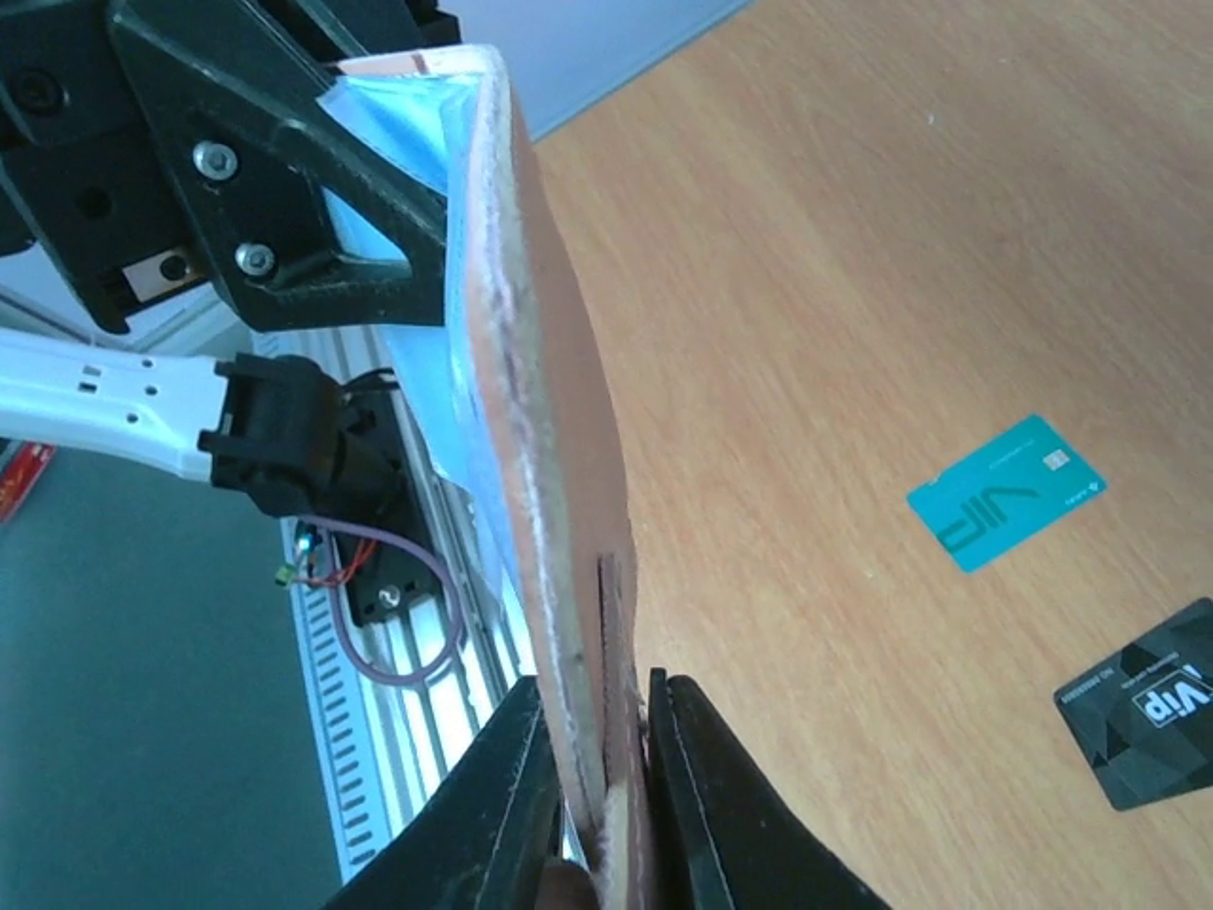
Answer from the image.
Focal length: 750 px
Prompt: What's the distance to the thin rectangular black card at 1140,709 from the camera position in centimetres?
Response: 34.3 cm.

Prompt: The thin rectangular teal-green card at 1026,478 length in centimetres?
Response: 8.5 cm.

Prompt: What's the minimum gripper opening that fits around the thin rectangular teal-green card at 1026,478 in centimetres?
Response: 5.3 cm.

Prompt: What depth would a depth sensor at the camera report for the thin rectangular teal-green card at 1026,478 in centimetres?
Response: 39.8 cm.

